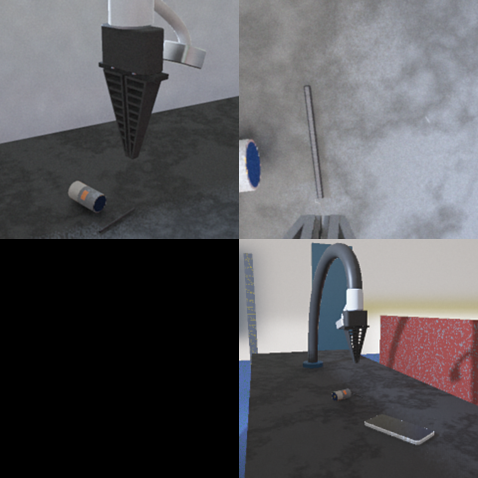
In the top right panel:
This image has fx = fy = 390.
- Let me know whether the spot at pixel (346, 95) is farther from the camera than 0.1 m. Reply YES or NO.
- YES
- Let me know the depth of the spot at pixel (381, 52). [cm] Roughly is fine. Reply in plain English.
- From the viewpoint of this photo, the spot at pixel (381, 52) is 20 cm away.
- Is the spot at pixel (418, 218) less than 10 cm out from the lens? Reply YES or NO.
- NO
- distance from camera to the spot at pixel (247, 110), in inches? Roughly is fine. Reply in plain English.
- From the lens, the spot at pixel (247, 110) is about 8 in away.
